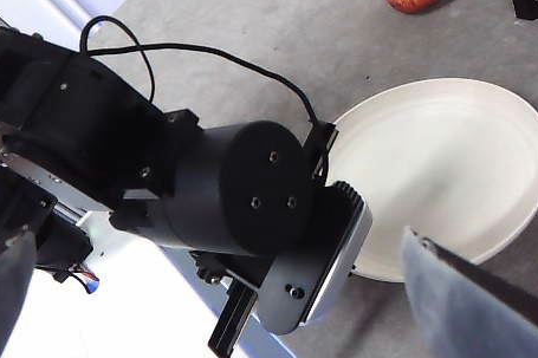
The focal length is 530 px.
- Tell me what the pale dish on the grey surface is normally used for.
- It is normally used for holding or serving food.
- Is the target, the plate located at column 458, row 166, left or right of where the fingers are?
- right
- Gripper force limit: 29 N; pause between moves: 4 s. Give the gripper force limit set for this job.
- The gripper force limit is 29 N.
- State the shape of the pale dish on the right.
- It is round with a raised rim.
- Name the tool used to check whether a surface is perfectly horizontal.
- A spirit level
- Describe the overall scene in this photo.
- A black robot arm with a cable looping over it reaches in from the left across a grey surface. A pale round dish sits on the right, and part of a reddish-orange object shows at the top edge. Parts of the camera's own gripper appear at the lower right and left edges.
